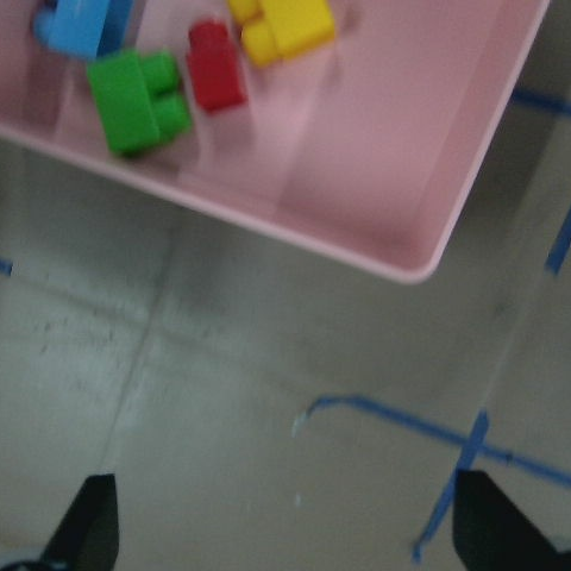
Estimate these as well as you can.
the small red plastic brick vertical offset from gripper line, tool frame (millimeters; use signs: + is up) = 179
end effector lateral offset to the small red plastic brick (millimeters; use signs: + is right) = -31
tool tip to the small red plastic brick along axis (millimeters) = 220
